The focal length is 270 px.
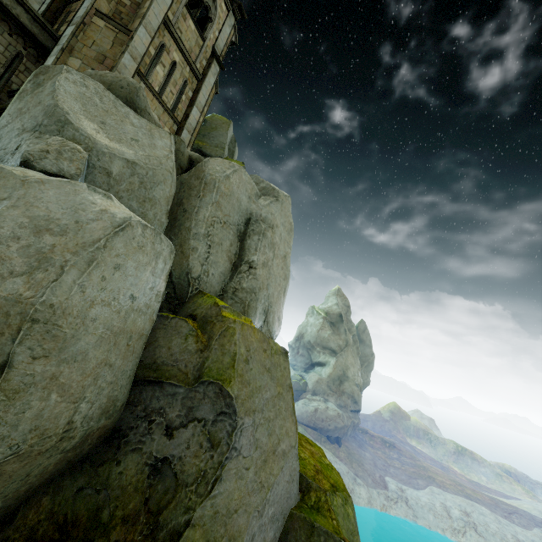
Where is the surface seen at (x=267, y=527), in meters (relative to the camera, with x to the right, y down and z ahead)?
(-0.10, 6.56, 6.94)

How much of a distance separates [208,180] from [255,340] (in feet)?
22.0

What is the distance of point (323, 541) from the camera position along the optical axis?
24.1 ft

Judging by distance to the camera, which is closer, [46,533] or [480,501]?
[46,533]

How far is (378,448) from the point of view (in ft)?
163

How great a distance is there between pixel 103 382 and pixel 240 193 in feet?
30.8

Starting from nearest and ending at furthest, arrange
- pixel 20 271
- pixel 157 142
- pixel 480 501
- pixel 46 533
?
pixel 20 271 → pixel 46 533 → pixel 157 142 → pixel 480 501

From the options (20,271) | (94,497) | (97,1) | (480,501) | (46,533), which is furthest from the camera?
(480,501)

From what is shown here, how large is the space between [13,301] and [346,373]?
54828mm

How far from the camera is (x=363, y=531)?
102 feet

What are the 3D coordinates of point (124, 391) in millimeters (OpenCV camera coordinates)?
(-3413, 2820, 6332)

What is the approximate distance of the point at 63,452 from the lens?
17.4 feet

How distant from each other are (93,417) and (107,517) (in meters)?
2.10

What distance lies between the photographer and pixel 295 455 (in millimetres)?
8453

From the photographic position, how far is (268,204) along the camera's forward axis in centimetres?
1480

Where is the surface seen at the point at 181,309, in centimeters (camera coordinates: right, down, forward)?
(-325, 140, 985)

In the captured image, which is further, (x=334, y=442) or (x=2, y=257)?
(x=334, y=442)

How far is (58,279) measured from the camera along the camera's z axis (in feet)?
14.4

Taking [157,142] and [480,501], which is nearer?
[157,142]

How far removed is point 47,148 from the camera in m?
6.22

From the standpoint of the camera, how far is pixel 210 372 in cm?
728

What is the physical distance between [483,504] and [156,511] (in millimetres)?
53762

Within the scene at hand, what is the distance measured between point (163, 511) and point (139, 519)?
483mm
